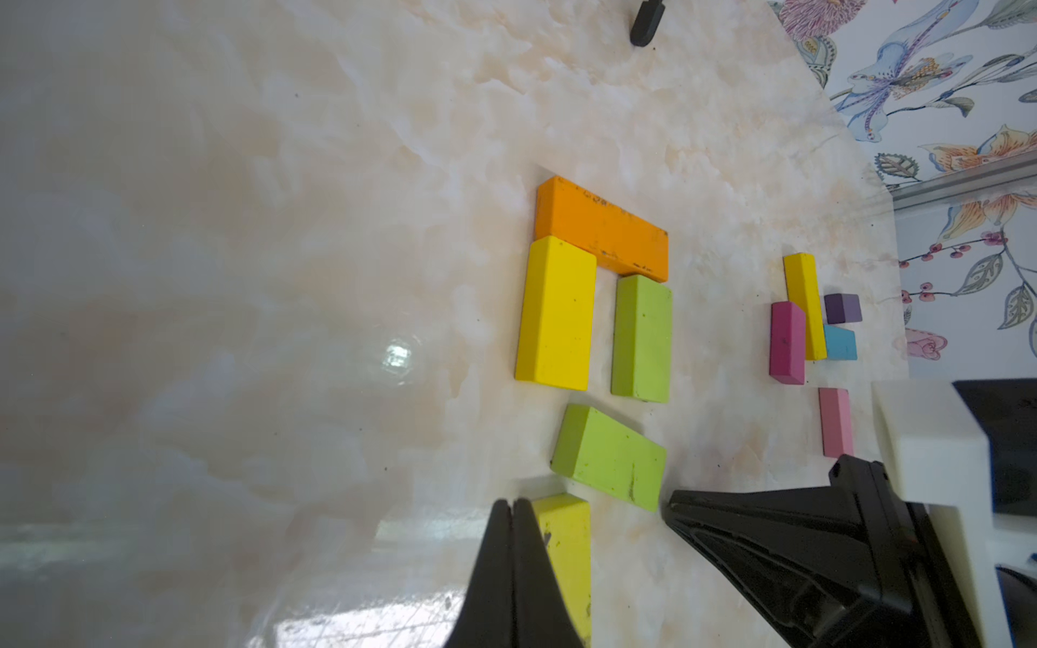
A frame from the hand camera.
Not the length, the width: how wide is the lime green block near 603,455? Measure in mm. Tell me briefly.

The lime green block near 603,455 is roughly 29 millimetres across.

